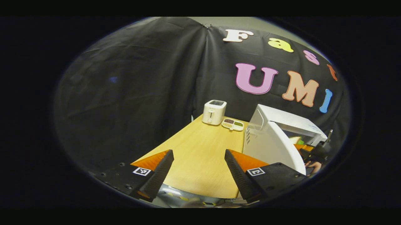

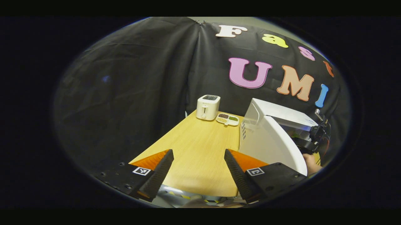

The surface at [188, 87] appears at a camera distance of 823 mm.
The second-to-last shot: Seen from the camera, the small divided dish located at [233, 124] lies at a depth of 698 mm.
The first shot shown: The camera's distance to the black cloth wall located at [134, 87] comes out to 455 mm.
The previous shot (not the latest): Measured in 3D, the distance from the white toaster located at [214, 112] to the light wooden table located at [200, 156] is 327 mm.
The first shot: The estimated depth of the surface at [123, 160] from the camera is 474 mm.
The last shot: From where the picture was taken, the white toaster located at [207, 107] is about 607 mm away.
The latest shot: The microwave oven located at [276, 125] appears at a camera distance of 216 mm.
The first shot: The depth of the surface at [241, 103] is 741 mm.
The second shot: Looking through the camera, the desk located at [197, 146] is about 432 mm away.
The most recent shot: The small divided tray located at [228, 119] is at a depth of 705 mm.
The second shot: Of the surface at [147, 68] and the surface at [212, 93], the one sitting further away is the surface at [212, 93].
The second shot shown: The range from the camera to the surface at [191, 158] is 362 mm.
